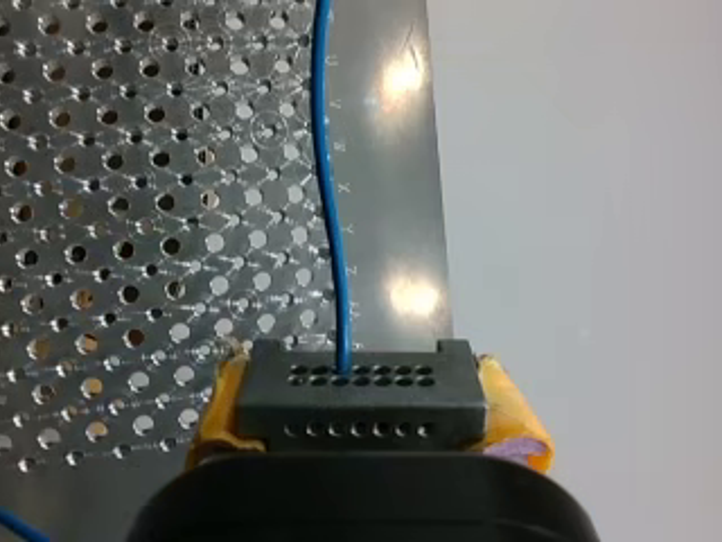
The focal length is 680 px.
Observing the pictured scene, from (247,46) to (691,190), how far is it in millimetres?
258

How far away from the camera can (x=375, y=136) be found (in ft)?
1.076

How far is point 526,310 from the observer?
368 mm

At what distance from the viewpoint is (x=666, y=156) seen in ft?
1.271

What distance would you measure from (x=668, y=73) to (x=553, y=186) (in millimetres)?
95

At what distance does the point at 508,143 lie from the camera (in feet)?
1.196

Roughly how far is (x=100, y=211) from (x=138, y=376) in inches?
2.97

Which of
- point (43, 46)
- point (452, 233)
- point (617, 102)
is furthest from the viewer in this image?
point (617, 102)

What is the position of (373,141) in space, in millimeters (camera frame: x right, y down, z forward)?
(6, -62, 328)

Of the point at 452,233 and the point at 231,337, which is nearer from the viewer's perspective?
the point at 231,337

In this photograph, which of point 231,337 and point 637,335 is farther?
point 637,335

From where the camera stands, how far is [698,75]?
1.288 feet

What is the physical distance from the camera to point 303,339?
0.320 m

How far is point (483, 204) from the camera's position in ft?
1.183

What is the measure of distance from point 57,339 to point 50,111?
3.91 inches

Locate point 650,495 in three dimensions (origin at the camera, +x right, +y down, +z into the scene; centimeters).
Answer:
(16.8, 13.0, 39.5)

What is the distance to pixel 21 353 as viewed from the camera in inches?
11.55
